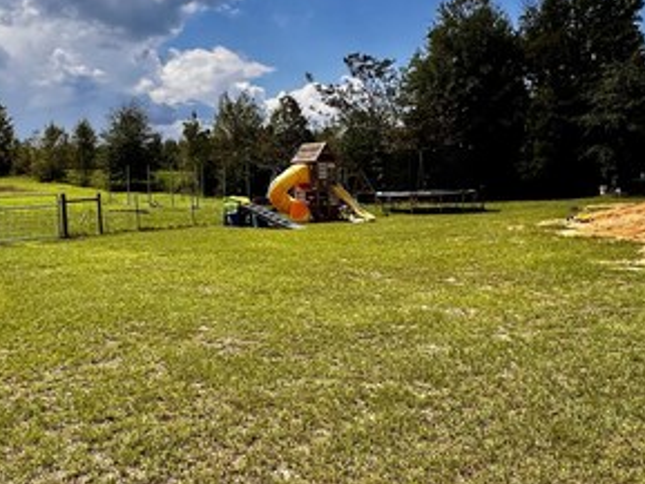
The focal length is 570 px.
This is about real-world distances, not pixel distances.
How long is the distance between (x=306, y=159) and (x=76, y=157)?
3960 cm

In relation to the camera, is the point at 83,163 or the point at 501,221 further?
the point at 83,163

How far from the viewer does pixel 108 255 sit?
1214 centimetres

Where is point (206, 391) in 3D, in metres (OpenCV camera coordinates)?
(-0.95, 1.17, 4.53)

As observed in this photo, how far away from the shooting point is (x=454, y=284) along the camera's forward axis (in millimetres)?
8499

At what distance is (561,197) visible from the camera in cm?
3126

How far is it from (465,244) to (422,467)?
987cm

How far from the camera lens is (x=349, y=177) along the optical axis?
2875 cm

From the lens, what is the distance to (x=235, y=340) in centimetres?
586

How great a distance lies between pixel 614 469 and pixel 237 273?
6.99m

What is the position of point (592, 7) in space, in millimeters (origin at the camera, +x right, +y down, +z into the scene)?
(15362, -13643, 33897)

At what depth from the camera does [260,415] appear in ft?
13.5

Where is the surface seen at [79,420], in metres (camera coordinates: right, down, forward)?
(-1.75, 1.26, 3.98)

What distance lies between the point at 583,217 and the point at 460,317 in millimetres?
12374

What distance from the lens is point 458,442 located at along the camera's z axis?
3.74m

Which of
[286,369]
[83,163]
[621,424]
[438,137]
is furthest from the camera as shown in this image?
[83,163]

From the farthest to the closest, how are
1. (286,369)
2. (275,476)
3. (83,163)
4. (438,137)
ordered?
(83,163) → (438,137) → (286,369) → (275,476)

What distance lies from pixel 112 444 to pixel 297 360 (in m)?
1.96

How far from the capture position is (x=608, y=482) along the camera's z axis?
10.9 ft

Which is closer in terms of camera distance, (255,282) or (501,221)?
(255,282)

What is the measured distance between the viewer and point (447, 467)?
11.3 feet

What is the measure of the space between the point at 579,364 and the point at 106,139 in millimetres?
47474

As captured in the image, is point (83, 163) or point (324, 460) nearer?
point (324, 460)
